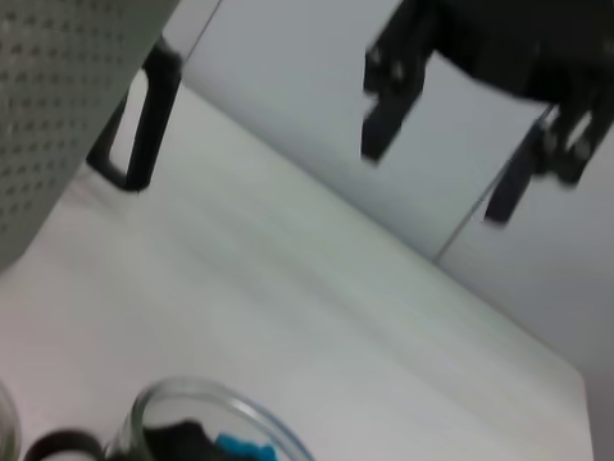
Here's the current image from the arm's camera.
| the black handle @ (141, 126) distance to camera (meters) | 0.47 |
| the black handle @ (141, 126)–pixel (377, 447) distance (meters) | 0.23 |
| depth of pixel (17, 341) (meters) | 0.33 |
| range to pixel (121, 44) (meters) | 0.30 |
